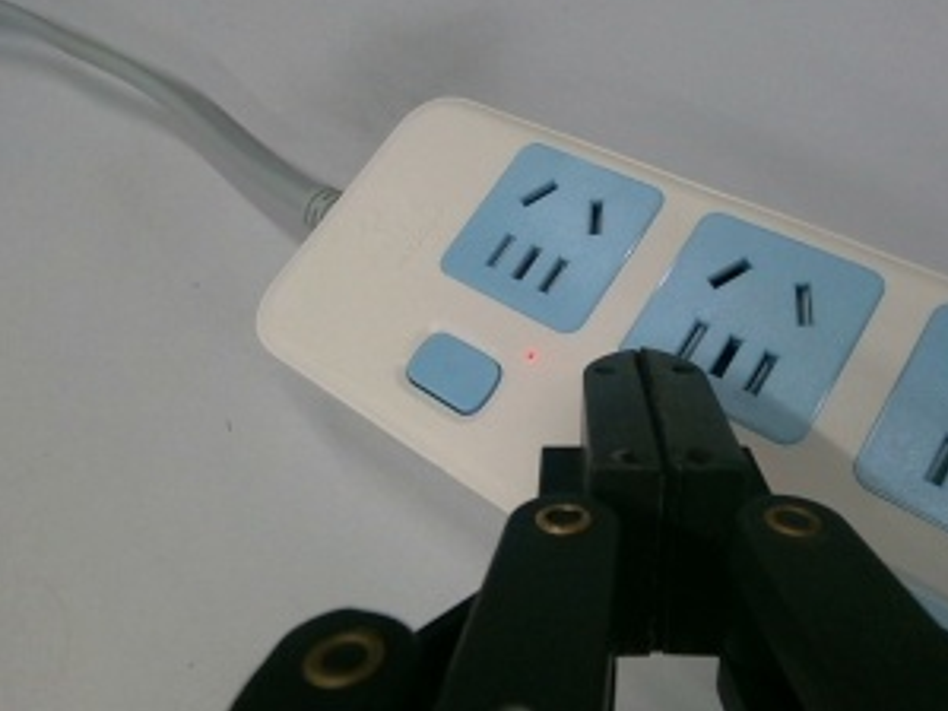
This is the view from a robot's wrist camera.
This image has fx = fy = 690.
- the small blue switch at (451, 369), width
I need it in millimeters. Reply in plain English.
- Measured across, the small blue switch at (451, 369) comes to 11 millimeters.
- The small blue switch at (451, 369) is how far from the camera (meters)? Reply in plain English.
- In this image, the depth of the small blue switch at (451, 369) is roughly 0.124 meters.
